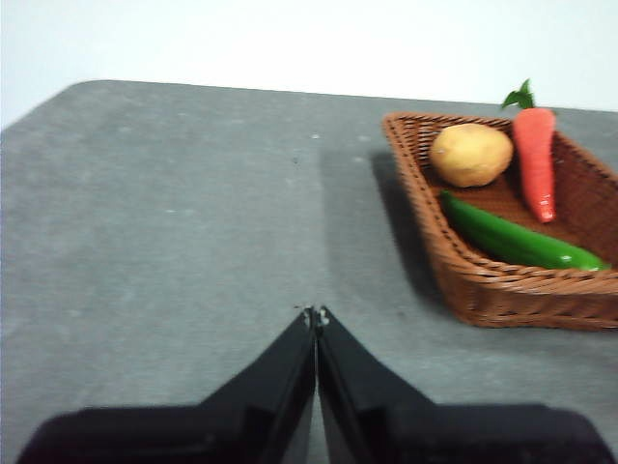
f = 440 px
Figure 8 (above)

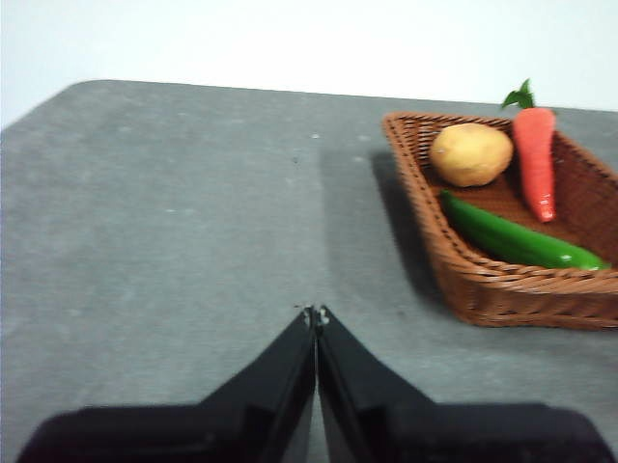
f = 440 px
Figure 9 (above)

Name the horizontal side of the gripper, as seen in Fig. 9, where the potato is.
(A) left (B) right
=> B
